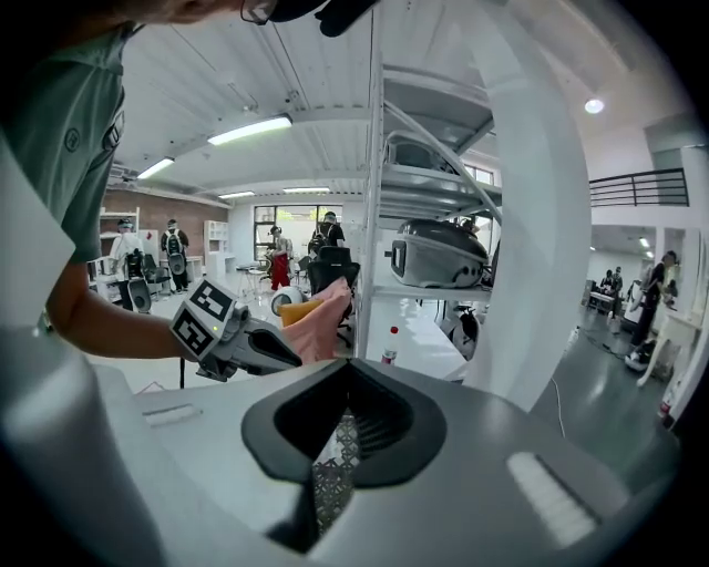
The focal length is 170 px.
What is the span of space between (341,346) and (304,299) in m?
0.918

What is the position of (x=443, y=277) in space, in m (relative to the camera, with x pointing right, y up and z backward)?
(0.345, -0.005, -0.582)

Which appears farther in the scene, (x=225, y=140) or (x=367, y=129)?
(x=367, y=129)

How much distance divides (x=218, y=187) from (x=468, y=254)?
19.047 ft

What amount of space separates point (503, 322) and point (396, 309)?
1.030 metres

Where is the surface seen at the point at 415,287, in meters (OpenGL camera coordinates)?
(0.236, -0.041, -0.591)

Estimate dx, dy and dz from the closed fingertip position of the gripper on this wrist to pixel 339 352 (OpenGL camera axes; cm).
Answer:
(-13.5, -84.6, -175.5)

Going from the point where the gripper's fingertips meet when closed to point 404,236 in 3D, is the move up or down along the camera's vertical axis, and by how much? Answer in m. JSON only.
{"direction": "up", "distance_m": 0.206}

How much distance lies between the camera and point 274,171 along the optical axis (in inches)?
140.36

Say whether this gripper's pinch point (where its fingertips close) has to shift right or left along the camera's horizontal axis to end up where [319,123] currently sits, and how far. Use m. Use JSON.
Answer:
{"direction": "left", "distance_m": 0.412}

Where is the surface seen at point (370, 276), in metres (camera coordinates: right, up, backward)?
(0.062, 0.000, -0.544)

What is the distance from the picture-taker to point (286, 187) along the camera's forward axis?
13.839ft

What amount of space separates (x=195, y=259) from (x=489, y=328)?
6.634 m

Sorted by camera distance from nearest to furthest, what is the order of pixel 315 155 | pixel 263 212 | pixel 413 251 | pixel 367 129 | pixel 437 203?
1. pixel 413 251
2. pixel 437 203
3. pixel 367 129
4. pixel 315 155
5. pixel 263 212

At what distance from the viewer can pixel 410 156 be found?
0.574 m

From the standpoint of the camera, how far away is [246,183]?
3.684 m

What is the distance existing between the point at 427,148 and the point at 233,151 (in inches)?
146.33

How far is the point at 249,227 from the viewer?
5.008m

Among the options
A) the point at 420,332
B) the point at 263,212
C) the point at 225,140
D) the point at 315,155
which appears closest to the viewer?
the point at 420,332

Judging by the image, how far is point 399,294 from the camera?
21.78 inches

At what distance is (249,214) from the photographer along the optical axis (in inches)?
193.94

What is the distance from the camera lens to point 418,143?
1.817 feet

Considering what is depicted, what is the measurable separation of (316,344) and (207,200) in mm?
6189

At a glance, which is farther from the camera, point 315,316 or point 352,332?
point 352,332

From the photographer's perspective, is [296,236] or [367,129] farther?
[296,236]

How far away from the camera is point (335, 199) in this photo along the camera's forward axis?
4950 mm

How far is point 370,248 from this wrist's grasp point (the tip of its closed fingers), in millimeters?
447
